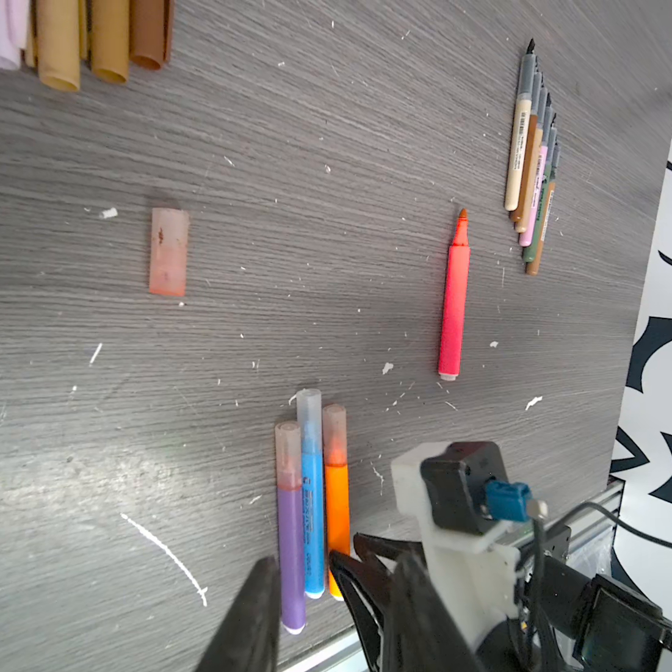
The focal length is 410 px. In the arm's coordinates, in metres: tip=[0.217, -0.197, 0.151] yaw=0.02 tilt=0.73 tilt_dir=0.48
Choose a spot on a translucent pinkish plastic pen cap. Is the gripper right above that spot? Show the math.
Translucent pinkish plastic pen cap: at (288, 436)
Going straight down, the gripper lands at: (155, 423)
Offset right in the image ~ 0.069 m
Offset up in the image ~ -0.019 m
Image right, in the arm's axes = (cos(yaw), sin(yaw)) = (cos(0.02), sin(0.02)) = (1.000, 0.020)
Image up, in the arm's axes = (-sin(yaw), cos(yaw)) = (-0.020, 1.000)
Move = offset right * image right + offset up * image up = 0.069 * (1.000, 0.020) + (-0.019) * (-0.020, 1.000) = (0.069, -0.018) m
New position = tip + move = (0.217, -0.197) + (0.069, -0.018) = (0.286, -0.215) m
Distance to move = sqrt(0.069**2 + (-0.018)**2) = 0.071 m
Lined up (within 0.02 m)? 0.071 >= 0.02, so no
